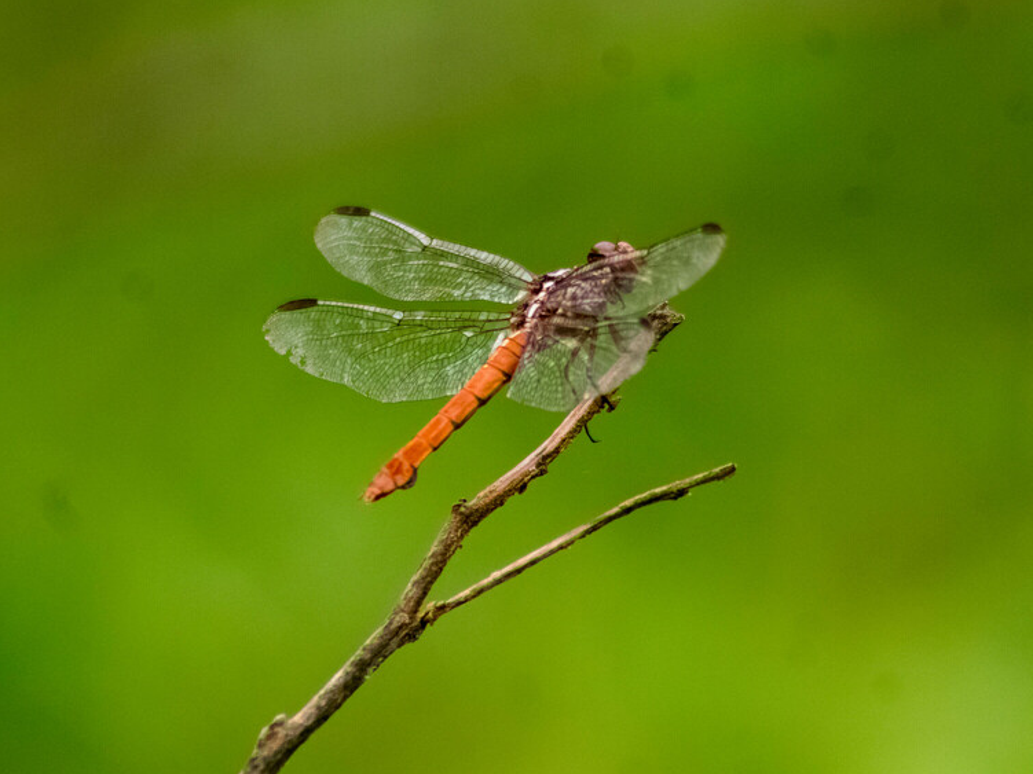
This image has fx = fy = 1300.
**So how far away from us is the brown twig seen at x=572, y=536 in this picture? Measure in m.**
0.179 m

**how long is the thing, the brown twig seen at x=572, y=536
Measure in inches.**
1.9 in

